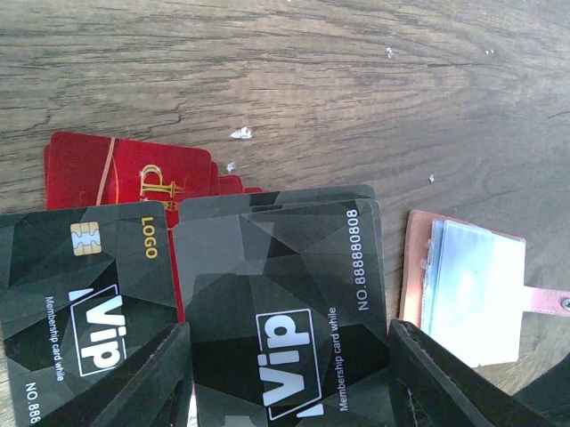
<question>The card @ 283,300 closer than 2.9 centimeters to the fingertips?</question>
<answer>yes</answer>
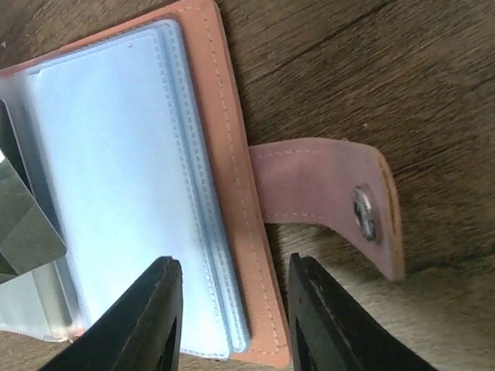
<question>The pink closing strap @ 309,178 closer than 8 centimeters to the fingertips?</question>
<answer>yes</answer>
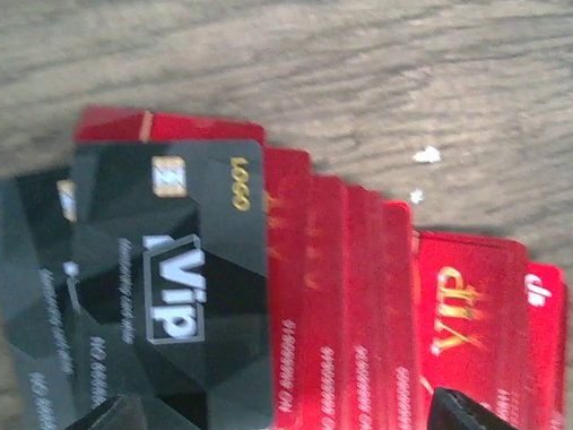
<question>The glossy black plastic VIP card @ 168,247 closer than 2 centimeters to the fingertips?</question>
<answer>no</answer>
